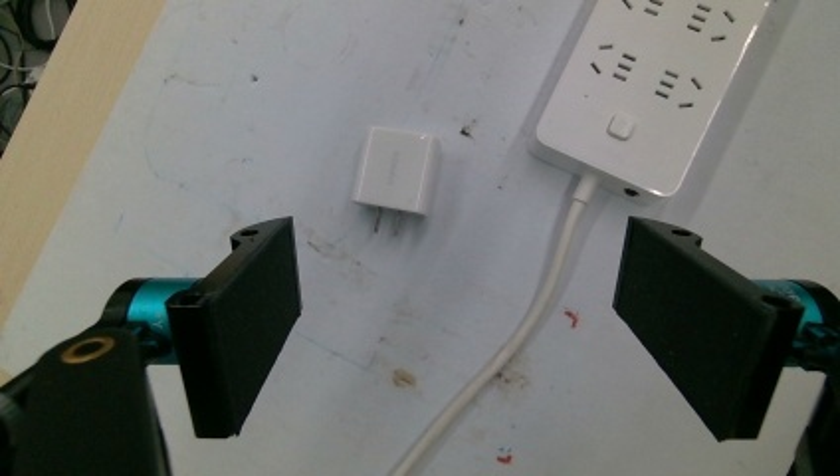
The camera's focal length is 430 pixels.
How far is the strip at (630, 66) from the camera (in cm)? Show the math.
Actual size ≈ 8.5 cm
Endpoints: (577, 40), (716, 109)
Apparent size = √((716 - 577)² + (109 - 40)²) = 155 px
Distance = focal length × actual size / apparent size = 430 × 8.5 / 155 = 23.6 cm
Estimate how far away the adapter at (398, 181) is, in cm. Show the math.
Actual size ≈ 4.7 cm
Endpoints: (356, 173), (430, 188)
Apparent size = √((430 - 356)² + (188 - 173)²) = 76 px
Distance = focal length × actual size / apparent size = 430 × 4.7 / 76 = 26.6 cm
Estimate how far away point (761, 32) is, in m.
0.262
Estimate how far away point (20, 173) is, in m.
0.319
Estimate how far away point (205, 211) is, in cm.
29.7
